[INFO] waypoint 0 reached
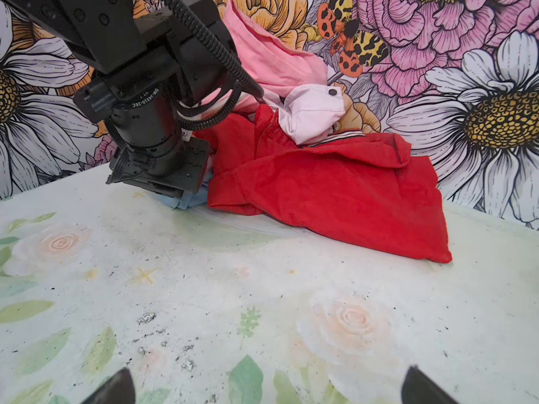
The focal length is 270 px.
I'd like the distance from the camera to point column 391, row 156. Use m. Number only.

0.463

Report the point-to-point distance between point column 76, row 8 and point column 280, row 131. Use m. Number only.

0.345

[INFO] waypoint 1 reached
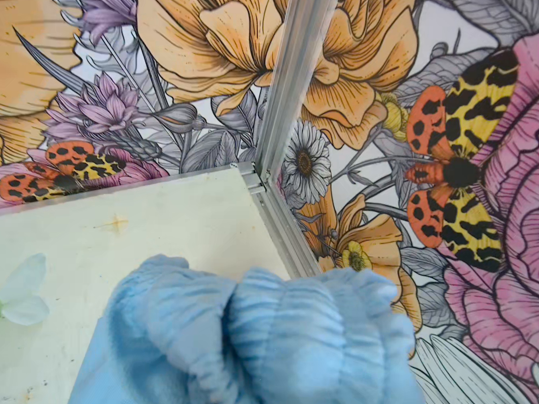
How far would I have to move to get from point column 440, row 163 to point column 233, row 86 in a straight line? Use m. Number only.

0.275

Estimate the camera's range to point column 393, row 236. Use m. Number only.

0.306

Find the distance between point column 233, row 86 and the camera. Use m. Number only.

0.391

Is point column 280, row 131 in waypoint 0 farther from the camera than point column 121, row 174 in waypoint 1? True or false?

True.

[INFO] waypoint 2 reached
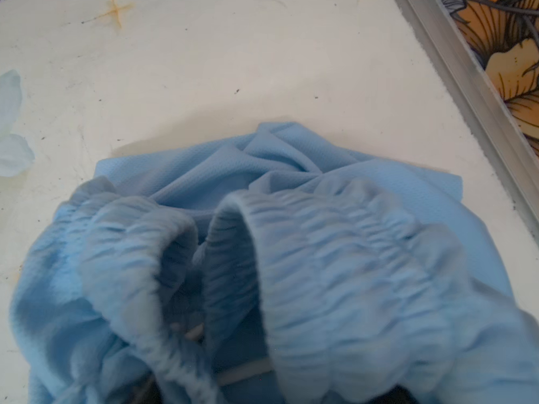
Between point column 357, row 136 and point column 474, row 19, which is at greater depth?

point column 474, row 19

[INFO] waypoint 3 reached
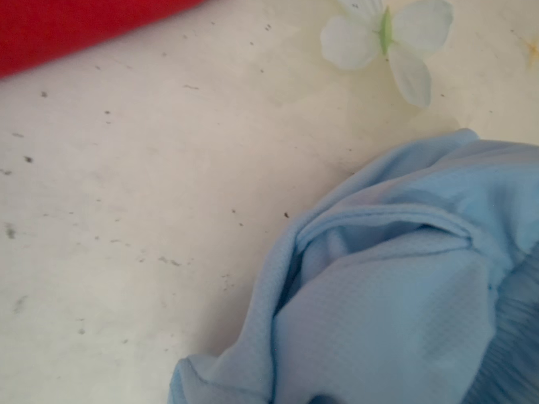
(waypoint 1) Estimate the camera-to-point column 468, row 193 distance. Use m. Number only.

0.230

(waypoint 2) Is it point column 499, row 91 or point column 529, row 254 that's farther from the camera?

point column 499, row 91

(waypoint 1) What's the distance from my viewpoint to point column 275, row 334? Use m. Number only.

0.074

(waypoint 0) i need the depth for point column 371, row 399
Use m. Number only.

0.214

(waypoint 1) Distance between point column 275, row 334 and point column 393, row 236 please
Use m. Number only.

0.271

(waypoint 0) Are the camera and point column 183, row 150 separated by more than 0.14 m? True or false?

True.

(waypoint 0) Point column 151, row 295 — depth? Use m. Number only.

0.294

